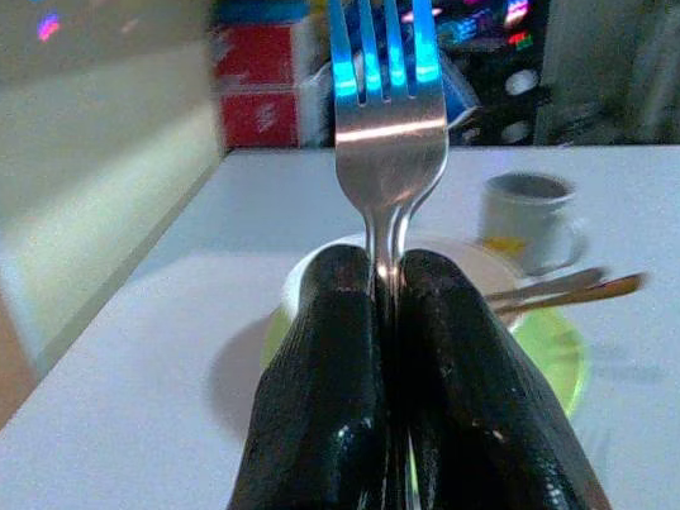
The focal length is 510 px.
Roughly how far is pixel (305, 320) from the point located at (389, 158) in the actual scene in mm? 52
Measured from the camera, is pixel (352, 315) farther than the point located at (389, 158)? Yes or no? no
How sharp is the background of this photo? Blurry and grainy
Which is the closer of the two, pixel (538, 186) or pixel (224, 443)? pixel (224, 443)
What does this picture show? It shows a gripper holding a fork above a white table set with a bowl, a green plate and a mug.
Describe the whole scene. Two black gripper fingers hold a metal fork upright, with blue light on its tines. Behind it on a white table are a pale bowl on a green plate, utensils with their handles sticking out, and a light-coloured mug. Red boxes and a dark area with small coloured lights are in the background.
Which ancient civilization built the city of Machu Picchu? The Inca civilization built Machu Picchu.
